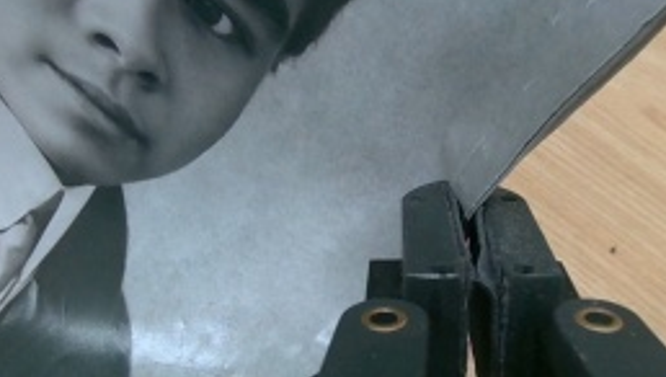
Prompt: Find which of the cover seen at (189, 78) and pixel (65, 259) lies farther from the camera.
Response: pixel (65, 259)

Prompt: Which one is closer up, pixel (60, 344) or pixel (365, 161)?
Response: pixel (365, 161)

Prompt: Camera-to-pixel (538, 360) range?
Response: about 7.5 cm

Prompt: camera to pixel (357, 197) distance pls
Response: about 14.5 cm

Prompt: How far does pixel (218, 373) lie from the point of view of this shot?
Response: about 15.3 cm

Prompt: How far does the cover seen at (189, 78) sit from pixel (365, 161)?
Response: about 5.1 cm

